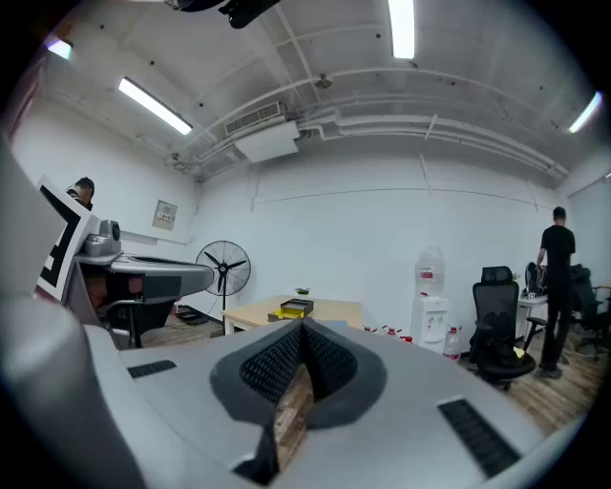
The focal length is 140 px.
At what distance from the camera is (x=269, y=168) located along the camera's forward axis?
2.29 meters

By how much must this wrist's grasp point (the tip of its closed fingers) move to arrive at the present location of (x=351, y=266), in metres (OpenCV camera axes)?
(0.550, 0.167, 1.499)

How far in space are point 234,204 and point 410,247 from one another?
2754 mm

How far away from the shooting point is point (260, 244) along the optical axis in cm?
207.2

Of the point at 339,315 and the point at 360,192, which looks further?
the point at 360,192

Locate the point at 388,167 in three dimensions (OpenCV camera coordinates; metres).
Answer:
(1.111, -1.069, 1.621)

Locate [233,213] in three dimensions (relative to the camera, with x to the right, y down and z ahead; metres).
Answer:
(-1.260, -0.609, 2.373)

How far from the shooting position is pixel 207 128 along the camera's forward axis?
4.806 ft

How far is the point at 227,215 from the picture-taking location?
2.42 meters

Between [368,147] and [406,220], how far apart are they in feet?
3.95

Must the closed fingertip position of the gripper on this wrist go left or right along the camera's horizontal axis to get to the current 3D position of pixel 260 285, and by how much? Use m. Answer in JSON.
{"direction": "left", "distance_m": 0.627}

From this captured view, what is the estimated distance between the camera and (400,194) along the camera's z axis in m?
1.53

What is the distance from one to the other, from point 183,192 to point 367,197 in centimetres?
355.3

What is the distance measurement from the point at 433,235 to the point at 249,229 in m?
2.51

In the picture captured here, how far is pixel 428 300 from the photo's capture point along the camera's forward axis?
1.07 m

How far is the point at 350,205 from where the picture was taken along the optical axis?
5.632 ft

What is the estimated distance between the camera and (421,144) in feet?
4.86

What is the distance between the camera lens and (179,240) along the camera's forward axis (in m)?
2.49

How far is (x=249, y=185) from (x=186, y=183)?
1680 millimetres

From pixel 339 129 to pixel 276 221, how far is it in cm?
147.4

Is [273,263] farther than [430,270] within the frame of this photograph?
Yes

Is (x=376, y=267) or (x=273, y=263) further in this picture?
(x=273, y=263)

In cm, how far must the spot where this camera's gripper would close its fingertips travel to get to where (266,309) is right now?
116.0

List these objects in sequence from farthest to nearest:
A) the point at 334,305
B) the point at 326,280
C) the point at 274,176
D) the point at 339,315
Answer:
the point at 274,176, the point at 326,280, the point at 334,305, the point at 339,315

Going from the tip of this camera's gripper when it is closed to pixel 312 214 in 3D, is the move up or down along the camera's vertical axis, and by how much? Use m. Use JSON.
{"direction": "up", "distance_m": 0.493}

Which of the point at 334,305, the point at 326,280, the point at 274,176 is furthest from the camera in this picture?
the point at 274,176

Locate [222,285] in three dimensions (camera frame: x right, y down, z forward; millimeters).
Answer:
(-1143, 522, 1835)
